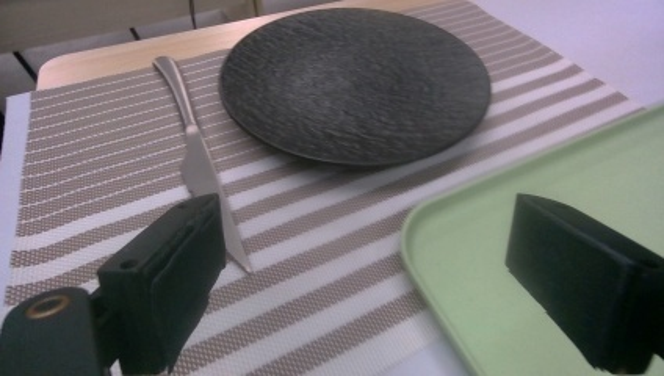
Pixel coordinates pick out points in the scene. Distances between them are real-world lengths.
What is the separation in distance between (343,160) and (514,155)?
5.05 inches

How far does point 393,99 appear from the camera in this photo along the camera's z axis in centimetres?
26.7

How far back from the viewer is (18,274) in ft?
0.594

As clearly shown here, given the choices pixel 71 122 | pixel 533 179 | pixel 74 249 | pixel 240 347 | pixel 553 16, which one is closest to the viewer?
pixel 240 347

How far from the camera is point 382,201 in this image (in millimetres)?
216

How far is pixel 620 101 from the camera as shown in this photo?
28.3 cm

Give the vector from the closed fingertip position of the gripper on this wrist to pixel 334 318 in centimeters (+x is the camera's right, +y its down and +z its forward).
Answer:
(-0.9, 5.8, 5.7)

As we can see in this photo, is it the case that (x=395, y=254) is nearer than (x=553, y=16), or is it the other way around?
(x=395, y=254)

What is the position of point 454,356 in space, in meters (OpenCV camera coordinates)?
(0.058, 0.080, 0.161)

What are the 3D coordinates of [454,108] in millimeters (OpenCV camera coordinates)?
(89, -58, 246)

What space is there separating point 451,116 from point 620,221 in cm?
12.1

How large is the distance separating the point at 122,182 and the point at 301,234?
12.5cm

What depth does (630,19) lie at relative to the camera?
37.4cm

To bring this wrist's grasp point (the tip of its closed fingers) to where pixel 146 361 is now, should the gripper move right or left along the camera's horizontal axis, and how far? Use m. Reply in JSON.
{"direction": "left", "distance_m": 0.043}

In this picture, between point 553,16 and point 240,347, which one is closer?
point 240,347

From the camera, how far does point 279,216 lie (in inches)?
8.16

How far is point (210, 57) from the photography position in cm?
31.5

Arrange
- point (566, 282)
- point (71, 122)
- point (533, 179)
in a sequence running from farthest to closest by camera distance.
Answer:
point (71, 122) > point (533, 179) > point (566, 282)

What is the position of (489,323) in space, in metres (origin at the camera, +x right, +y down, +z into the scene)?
(0.078, 0.067, 0.168)

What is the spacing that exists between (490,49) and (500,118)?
102 mm

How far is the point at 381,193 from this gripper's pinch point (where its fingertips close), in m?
0.108

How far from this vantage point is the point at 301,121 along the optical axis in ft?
0.803

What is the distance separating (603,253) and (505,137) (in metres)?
0.210

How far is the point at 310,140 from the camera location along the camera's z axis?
22.6 cm

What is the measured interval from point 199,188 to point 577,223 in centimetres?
19.9

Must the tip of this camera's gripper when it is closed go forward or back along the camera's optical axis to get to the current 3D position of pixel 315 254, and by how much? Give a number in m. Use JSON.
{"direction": "forward", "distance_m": 0.079}

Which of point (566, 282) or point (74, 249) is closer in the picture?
point (566, 282)
